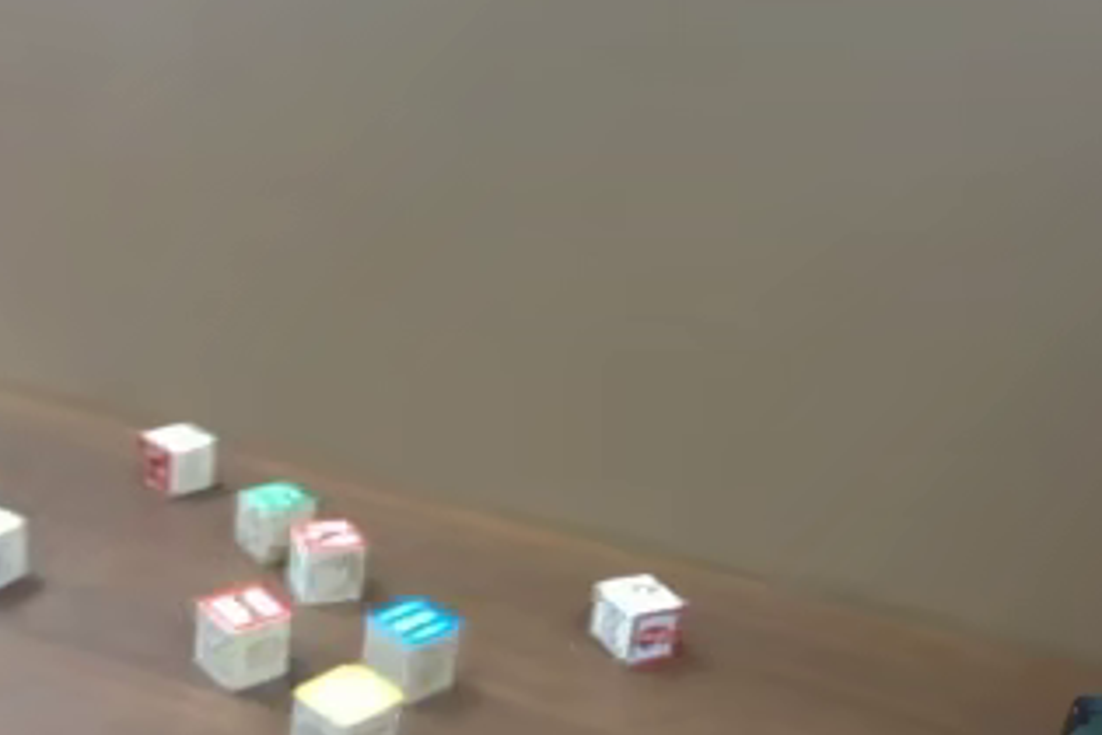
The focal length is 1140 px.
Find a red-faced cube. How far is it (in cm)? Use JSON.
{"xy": [634, 603], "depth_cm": 53.3}
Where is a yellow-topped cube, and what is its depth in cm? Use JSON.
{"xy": [348, 701], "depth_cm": 42.4}
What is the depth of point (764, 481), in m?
0.62
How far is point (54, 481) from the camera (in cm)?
63.5
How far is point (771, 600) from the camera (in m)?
0.62
